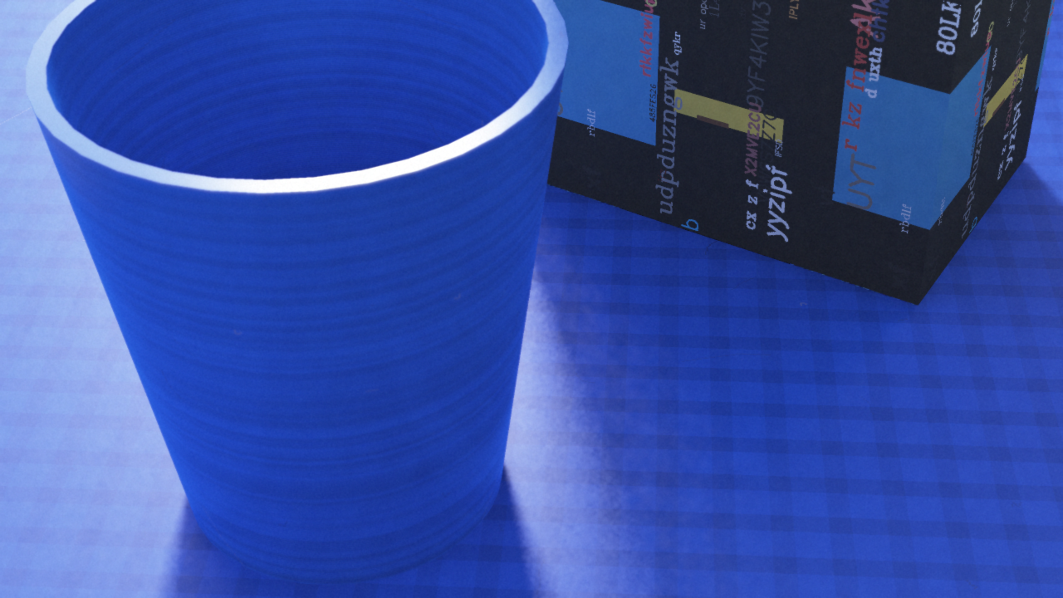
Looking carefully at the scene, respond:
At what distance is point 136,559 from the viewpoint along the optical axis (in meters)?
0.299

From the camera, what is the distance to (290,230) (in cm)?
23.5

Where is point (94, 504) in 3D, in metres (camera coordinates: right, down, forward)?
(-0.079, 0.037, 0.310)

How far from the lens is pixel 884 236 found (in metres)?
0.347

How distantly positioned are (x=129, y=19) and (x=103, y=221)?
5.0 centimetres

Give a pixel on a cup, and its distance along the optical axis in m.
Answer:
[320,291], 0.243 m

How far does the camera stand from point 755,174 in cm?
35.7

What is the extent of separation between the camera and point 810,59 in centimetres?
33.4

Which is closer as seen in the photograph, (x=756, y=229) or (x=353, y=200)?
(x=353, y=200)

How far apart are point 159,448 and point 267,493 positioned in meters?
0.052

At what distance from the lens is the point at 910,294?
1.153ft

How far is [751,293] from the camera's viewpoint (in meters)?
0.357

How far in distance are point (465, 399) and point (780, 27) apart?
0.109m

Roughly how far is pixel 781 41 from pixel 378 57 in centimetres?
8.4

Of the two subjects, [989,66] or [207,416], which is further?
[989,66]

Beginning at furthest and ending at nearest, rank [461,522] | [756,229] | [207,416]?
[756,229] → [461,522] → [207,416]

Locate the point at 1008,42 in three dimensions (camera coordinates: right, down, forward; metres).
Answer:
(0.097, -0.052, 0.348)

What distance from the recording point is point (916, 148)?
1.090 feet
